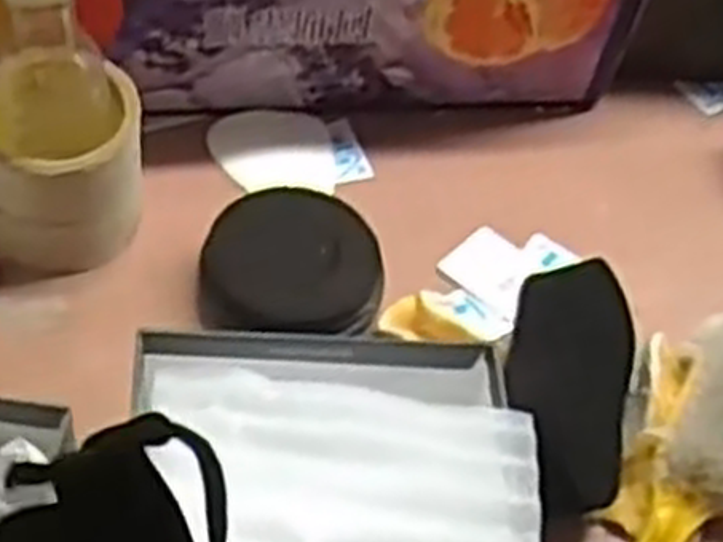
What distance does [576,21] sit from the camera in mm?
710

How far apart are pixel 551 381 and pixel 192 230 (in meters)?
0.208

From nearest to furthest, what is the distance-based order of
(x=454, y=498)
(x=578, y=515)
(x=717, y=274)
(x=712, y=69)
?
(x=454, y=498) < (x=578, y=515) < (x=717, y=274) < (x=712, y=69)

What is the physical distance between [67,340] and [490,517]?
0.246 meters

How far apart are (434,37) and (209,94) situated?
12.9 centimetres

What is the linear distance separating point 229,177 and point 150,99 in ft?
0.209

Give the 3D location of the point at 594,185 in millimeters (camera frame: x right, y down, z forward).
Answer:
(132, -49, 755)

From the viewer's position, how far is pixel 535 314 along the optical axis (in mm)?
616

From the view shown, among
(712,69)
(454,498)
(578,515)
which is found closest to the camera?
(454,498)

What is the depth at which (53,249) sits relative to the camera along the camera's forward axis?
0.647 metres

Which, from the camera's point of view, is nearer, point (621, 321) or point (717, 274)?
point (621, 321)

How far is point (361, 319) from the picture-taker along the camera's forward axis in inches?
25.11

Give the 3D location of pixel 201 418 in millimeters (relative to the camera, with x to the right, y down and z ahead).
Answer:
(-64, 60, 501)

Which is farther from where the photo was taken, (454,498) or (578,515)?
(578,515)

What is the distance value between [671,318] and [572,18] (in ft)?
0.556

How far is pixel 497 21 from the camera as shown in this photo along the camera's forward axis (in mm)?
701

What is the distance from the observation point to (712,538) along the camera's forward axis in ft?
1.988

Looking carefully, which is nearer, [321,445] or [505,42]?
[321,445]

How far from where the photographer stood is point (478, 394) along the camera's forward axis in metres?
0.558

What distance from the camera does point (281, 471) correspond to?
19.58 inches

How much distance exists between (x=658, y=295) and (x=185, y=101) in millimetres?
280

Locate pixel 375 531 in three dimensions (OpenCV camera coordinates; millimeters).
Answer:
(5, 102, 494)

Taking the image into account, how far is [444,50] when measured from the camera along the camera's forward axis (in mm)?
713
